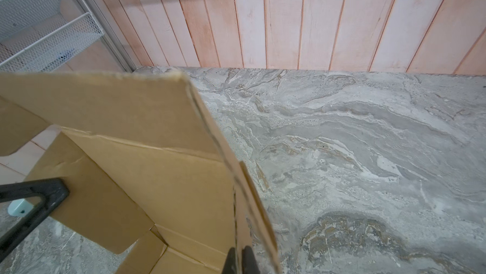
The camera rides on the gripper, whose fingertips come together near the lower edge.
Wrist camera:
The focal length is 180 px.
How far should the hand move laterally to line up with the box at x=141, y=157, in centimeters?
left: 6.6 cm

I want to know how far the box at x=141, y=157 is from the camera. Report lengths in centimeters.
12.0 cm

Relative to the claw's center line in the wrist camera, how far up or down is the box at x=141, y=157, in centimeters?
up: 3.2 cm

